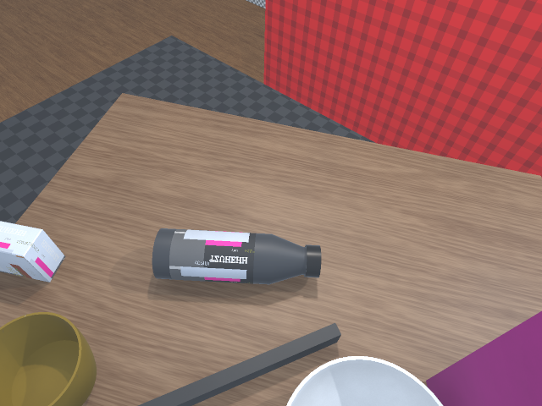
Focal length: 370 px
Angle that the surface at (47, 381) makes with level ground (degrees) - 0°
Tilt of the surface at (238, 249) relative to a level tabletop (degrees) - 10°
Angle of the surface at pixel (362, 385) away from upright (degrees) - 36°
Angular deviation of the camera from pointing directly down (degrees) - 37°
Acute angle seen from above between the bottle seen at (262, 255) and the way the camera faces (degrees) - 90°
